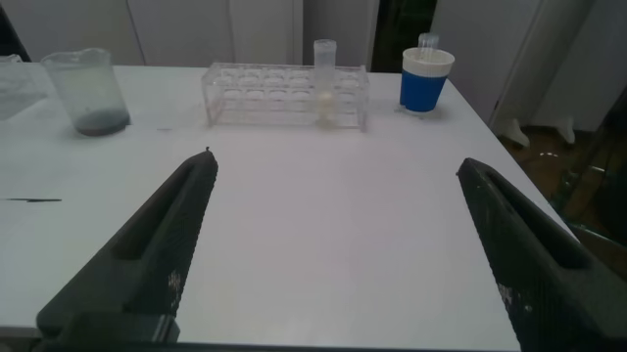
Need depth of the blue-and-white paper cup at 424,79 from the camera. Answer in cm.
48.3 centimetres

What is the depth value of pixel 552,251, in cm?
7.9 centimetres

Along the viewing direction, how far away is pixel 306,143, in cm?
45.4 centimetres

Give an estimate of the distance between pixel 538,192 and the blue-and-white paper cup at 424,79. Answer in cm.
22.1 centimetres

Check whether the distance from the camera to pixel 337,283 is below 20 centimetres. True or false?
false

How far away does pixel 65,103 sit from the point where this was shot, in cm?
42.7 centimetres

